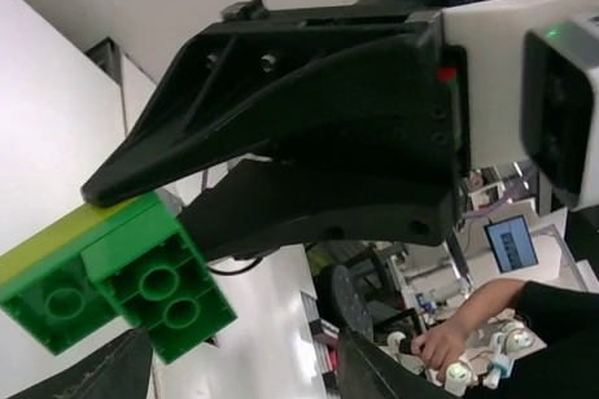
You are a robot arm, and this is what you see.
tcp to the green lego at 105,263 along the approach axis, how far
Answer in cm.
2.2 centimetres forward.

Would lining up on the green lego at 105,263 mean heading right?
no

